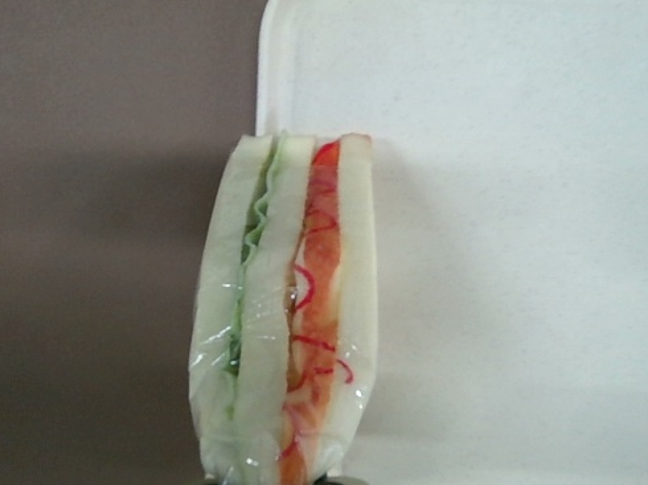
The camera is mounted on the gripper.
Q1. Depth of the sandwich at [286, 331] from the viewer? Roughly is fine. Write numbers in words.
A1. one hundred thirty-seven millimetres

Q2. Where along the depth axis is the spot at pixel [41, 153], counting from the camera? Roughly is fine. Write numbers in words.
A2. two hundred sixteen millimetres

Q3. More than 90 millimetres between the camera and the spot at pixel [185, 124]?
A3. yes

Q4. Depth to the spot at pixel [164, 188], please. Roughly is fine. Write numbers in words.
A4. two hundred eleven millimetres

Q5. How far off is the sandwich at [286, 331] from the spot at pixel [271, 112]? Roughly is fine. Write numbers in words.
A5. ninety millimetres

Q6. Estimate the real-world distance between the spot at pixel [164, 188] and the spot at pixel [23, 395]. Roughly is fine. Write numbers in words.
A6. one hundred twenty-five millimetres

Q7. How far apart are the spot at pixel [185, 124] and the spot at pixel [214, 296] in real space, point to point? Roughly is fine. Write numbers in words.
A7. eighty-seven millimetres

